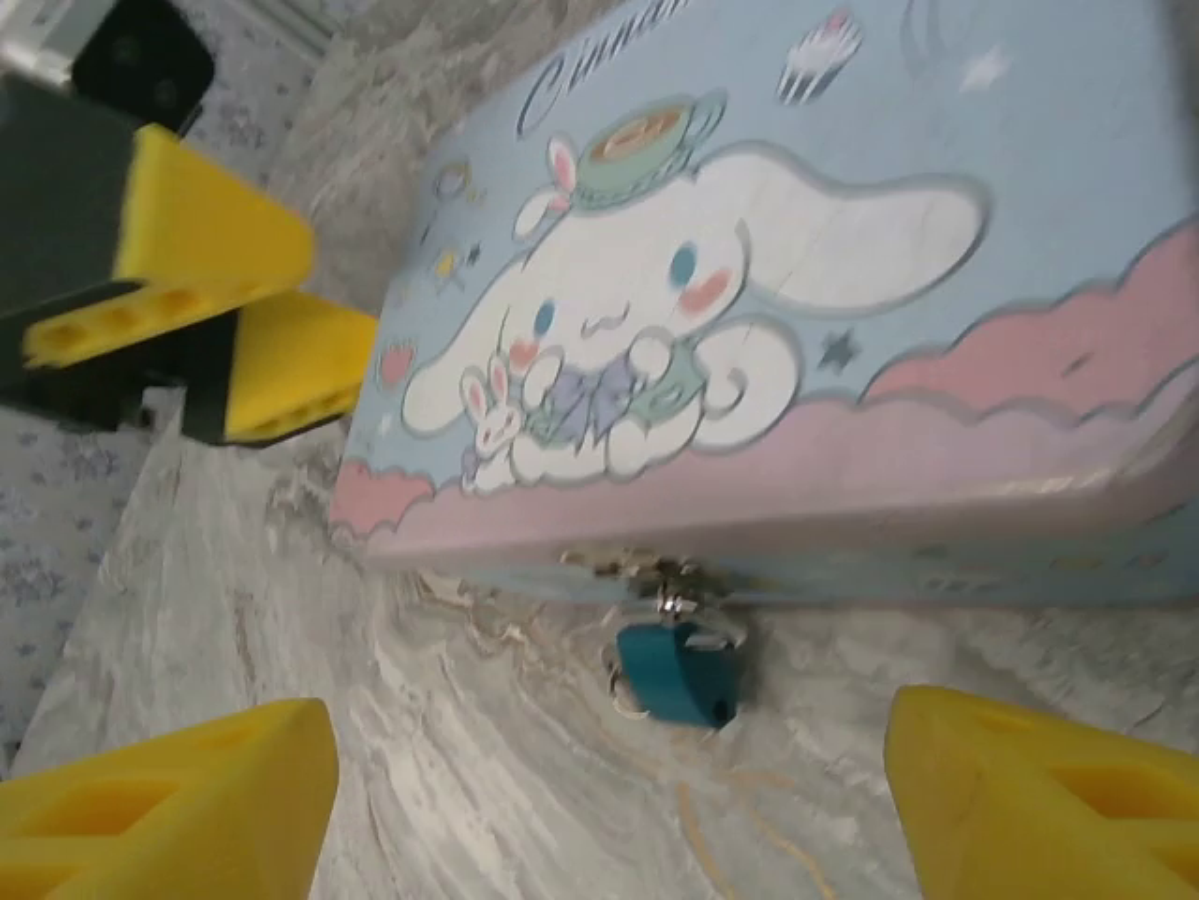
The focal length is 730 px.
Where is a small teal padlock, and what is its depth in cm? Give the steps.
Location: (680, 675)
Opposite edges: (626, 680), (735, 672)
Size in the image = √((735 - 626)² + (680 - 672)²) = 109 px
Physical size ≈ 2.5 cm
Depth = focal length · physical size / size in the image = 730 · 2.5 / 109 = 16.7 cm
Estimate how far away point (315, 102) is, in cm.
66.1
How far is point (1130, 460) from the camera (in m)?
0.071
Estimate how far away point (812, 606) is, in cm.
16.6
